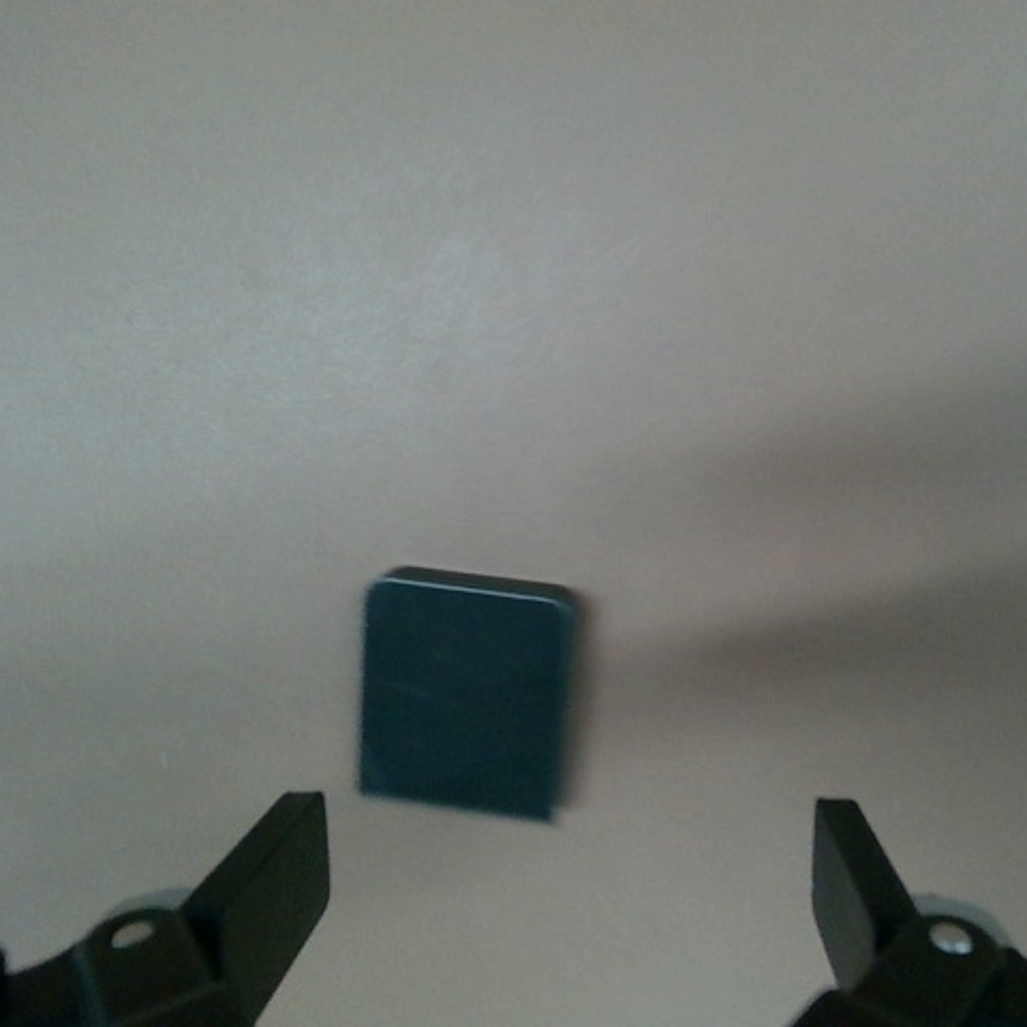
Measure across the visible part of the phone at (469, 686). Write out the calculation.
Real size: about 8.2 cm
Opposite edges: (454, 807), (483, 576)
Apparent size = sqrt((483 - 454)^2 + (807 - 576)^2) = 233 px
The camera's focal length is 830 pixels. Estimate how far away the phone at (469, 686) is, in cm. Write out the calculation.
Depth = focal length * real size / apparent size = 830 * 8.2 / 233 = 29.2 cm
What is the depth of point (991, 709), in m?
0.28
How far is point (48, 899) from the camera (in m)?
0.33
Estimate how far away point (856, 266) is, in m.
0.26
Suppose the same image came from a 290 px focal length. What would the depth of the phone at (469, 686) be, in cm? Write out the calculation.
Depth = focal length * real size / apparent size = 290 * 8.2 / 233 = 10.2 cm
